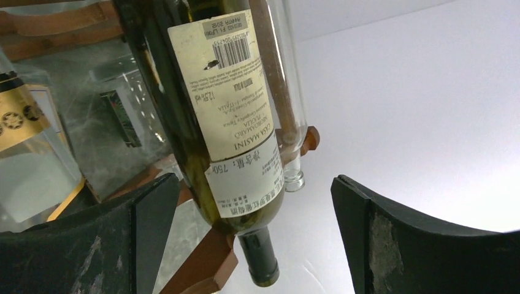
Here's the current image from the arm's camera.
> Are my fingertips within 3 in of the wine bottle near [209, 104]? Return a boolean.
true
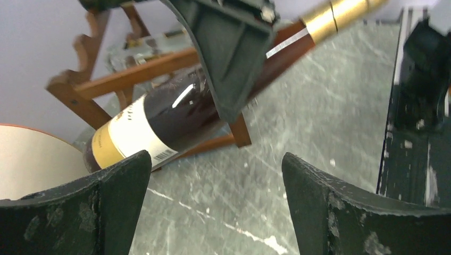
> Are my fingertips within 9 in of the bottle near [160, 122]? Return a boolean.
true
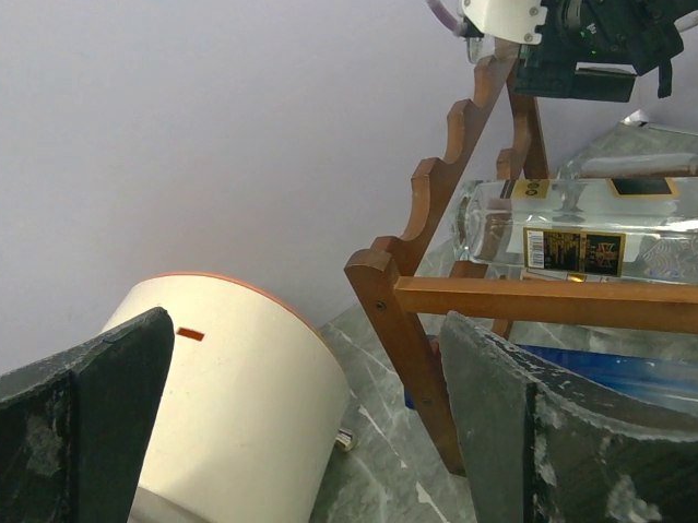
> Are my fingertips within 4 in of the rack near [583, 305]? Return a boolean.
false
